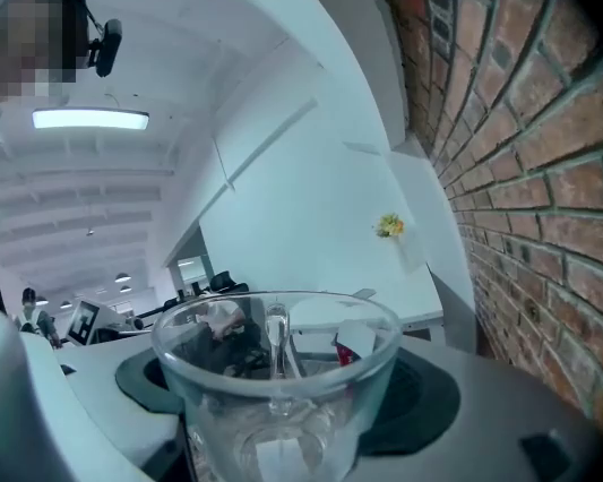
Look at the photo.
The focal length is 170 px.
Can you tell how much farther the camera is from the point at (248, 129) than from the point at (416, 284) in millimetres? Roughly is fine. Answer: roughly 729 millimetres
Looking at this photo, what's the depth of the point at (137, 194) in millimetres? Roughly is fine. Answer: roughly 2540 millimetres
depth of the point at (401, 242)
In millimetres, please. Roughly is fine. Answer: roughly 880 millimetres
